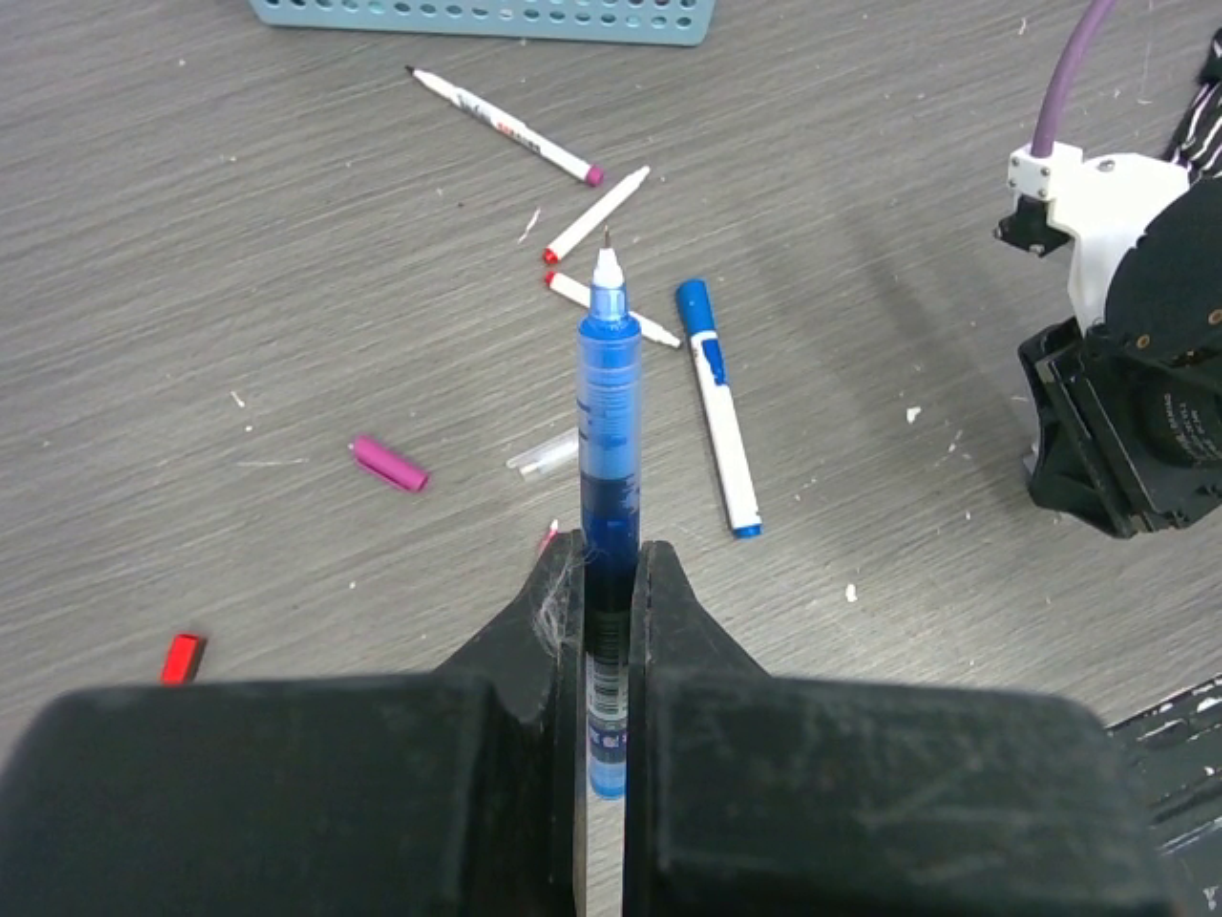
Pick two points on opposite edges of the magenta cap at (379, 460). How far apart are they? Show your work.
Real size ~ 4.2 cm
Endpoints: (354, 445), (422, 487)
Size in pixels = sqrt((422 - 354)**2 + (487 - 445)**2) = 80 px
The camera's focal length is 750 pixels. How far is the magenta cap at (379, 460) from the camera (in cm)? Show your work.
Depth = focal length * real size / size in pixels = 750 * 4.2 / 80 = 39.4 cm
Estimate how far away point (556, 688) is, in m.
0.076
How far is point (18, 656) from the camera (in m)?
0.369
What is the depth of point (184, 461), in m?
0.392
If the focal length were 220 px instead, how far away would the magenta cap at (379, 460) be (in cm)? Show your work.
Depth = focal length * real size / size in pixels = 220 * 4.2 / 80 = 11.6 cm
